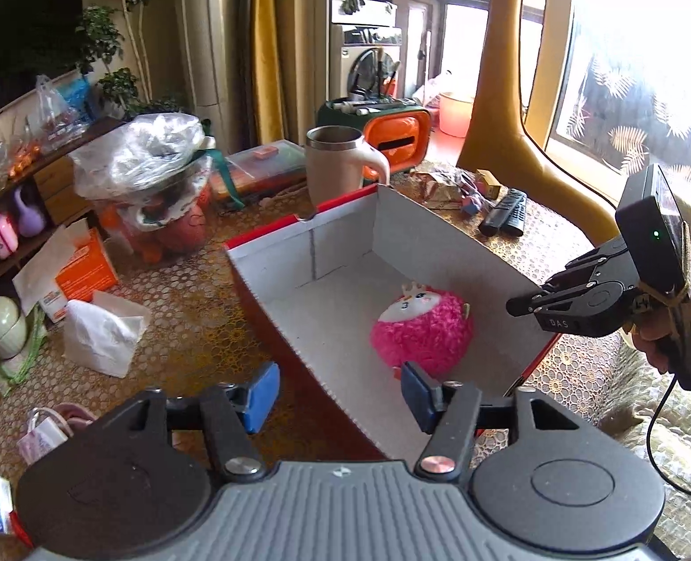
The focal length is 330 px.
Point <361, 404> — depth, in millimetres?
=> I'd estimate 311 mm.
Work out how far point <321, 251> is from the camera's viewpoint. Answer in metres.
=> Around 0.402 m.
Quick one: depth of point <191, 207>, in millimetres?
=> I'd estimate 447 mm.
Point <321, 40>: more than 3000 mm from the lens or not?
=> no
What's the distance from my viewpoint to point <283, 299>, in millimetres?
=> I'd say 406 mm.
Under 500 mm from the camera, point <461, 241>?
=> yes
